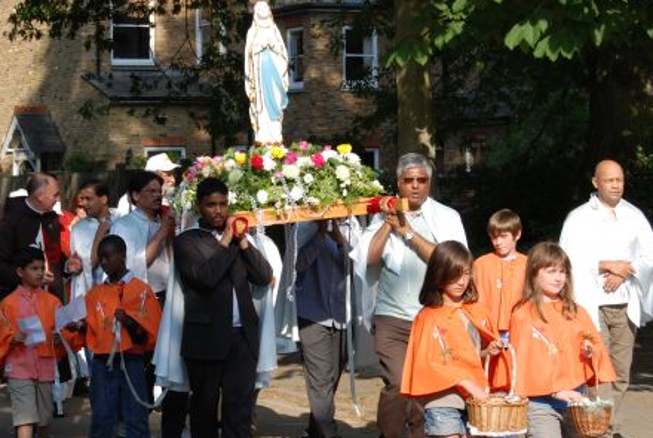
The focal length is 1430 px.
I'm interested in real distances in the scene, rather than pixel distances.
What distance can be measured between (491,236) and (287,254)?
1543mm

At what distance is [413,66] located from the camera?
43.6ft

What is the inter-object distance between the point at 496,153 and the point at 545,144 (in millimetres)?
4799

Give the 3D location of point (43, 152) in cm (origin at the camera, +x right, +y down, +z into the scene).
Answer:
(-758, -179, 3806)

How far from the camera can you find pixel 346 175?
9.72 metres

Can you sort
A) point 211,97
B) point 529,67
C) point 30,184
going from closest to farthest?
point 30,184
point 529,67
point 211,97

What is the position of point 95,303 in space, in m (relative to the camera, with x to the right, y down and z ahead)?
(-1.54, 0.57, 9.49)

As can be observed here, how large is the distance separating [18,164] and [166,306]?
30.9 metres

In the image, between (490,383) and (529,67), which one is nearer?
(490,383)

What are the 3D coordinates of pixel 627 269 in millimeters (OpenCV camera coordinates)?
(2179, 367, 10492)

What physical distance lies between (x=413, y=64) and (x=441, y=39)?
1042mm

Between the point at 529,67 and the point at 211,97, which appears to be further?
the point at 211,97

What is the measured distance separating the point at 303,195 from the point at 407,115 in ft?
14.1

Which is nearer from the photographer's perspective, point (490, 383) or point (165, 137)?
point (490, 383)

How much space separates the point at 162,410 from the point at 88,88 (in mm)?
27996

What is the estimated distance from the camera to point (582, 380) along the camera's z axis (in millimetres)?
7151

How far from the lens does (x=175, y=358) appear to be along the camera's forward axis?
29.9ft

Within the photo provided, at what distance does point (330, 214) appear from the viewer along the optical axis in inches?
382

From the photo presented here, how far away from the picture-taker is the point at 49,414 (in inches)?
385

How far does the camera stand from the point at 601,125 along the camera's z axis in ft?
60.6

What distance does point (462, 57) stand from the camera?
19843 mm

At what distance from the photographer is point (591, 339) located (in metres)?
7.20

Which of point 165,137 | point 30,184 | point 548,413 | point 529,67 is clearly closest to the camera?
point 548,413
